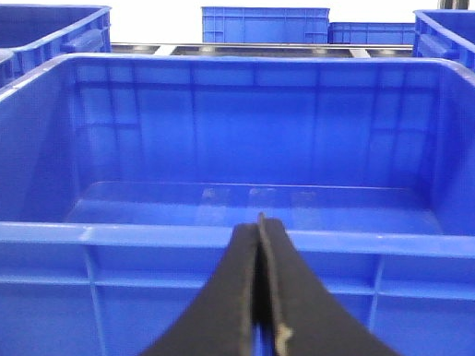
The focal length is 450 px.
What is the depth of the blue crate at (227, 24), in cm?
153.5
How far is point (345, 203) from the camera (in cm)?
52.6
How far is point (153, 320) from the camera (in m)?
0.24
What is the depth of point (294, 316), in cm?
7.3
